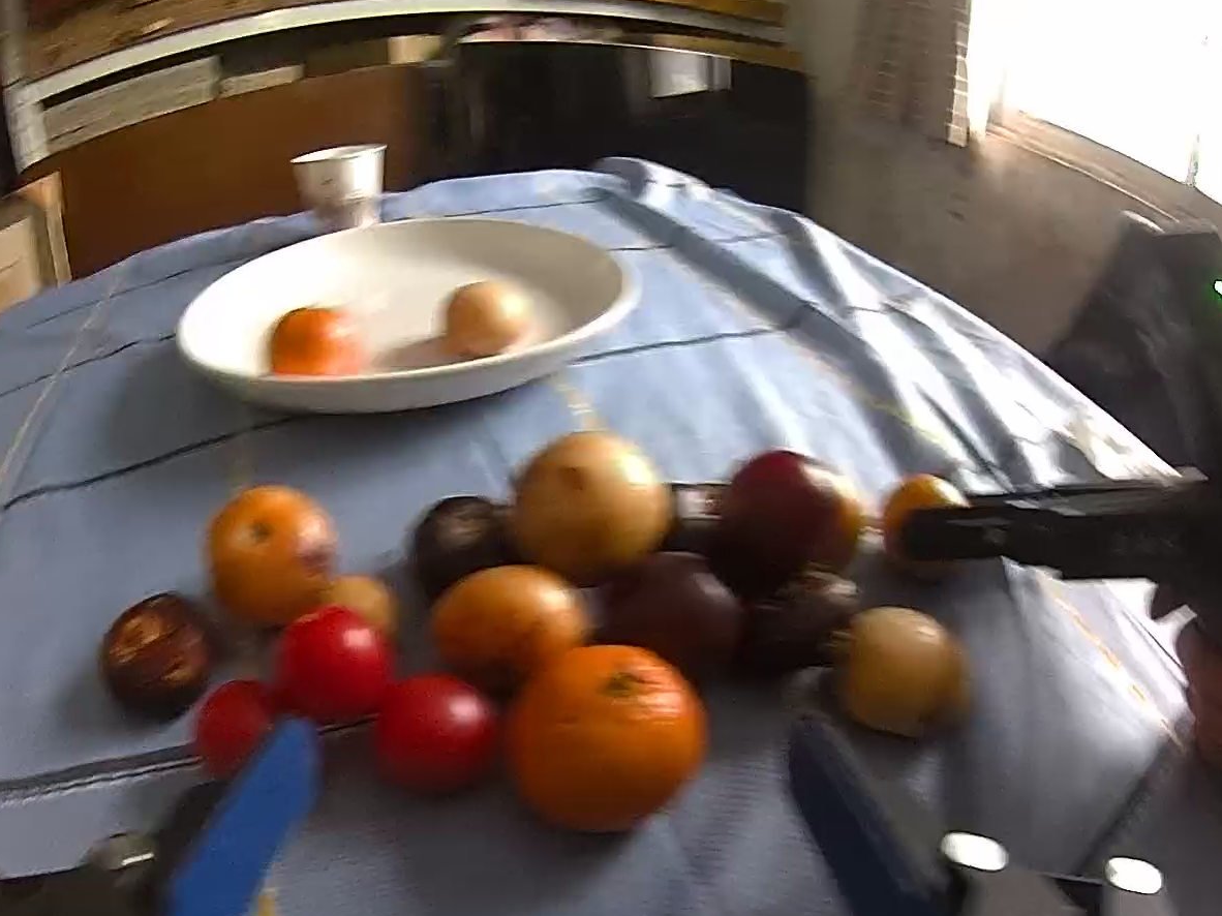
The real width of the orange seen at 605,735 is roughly 46 millimetres.
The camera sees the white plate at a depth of 406 millimetres.
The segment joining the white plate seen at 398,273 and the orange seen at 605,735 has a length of 378 millimetres.
